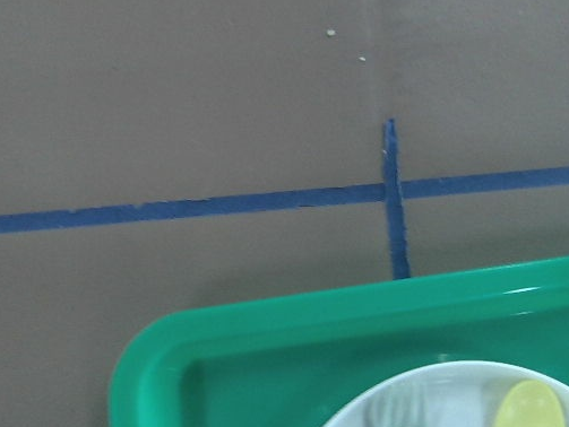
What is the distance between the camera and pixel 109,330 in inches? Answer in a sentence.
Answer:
Pixel 109,330 sits 10.3 inches from the camera.
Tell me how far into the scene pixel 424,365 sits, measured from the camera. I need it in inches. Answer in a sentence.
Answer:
The distance between the lens and pixel 424,365 is 10.4 inches.
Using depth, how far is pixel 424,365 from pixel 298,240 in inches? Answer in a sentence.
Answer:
The estimated distance from pixel 298,240 to pixel 424,365 is 3.6 inches.
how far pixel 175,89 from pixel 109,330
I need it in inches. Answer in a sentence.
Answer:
The Euclidean distance from pixel 175,89 to pixel 109,330 measures 5.2 inches.
